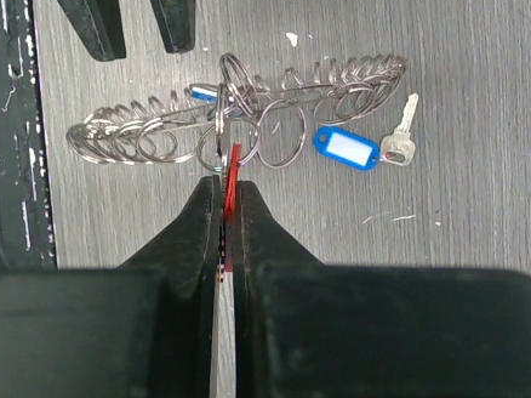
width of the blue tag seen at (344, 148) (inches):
0.9
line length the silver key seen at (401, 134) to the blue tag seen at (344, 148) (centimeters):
4.2
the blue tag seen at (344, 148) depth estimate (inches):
13.6
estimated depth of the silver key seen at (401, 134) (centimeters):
34.3
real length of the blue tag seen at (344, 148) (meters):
0.050
